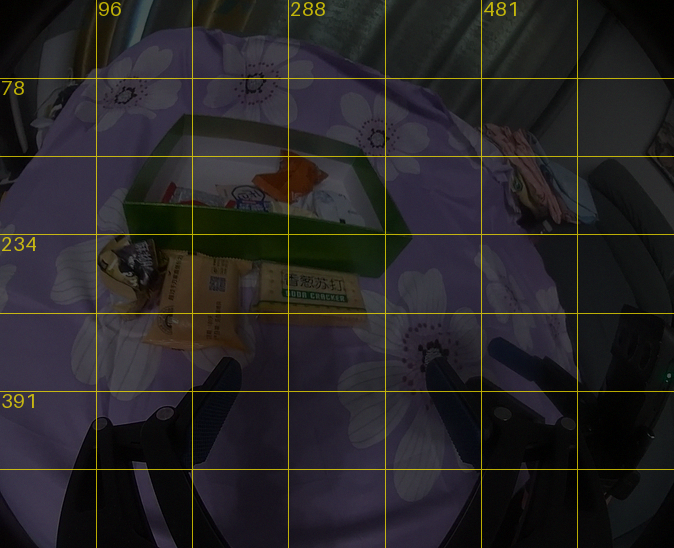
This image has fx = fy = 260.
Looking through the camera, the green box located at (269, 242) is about 21.7 centimetres away.
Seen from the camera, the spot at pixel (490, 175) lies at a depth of 55.8 centimetres.
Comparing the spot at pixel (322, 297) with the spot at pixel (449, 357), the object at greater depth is the spot at pixel (449, 357).
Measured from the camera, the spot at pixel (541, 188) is 55.0 centimetres away.
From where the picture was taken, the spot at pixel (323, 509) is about 13.5 centimetres away.
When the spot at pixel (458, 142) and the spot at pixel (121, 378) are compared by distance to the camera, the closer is the spot at pixel (121, 378).
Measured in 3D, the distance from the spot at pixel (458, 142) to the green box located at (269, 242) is 58.2 centimetres.
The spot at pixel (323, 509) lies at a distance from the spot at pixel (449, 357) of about 21.0 centimetres.
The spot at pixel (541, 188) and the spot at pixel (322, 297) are 76.9 centimetres apart.
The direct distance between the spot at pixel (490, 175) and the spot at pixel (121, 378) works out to 80.3 centimetres.
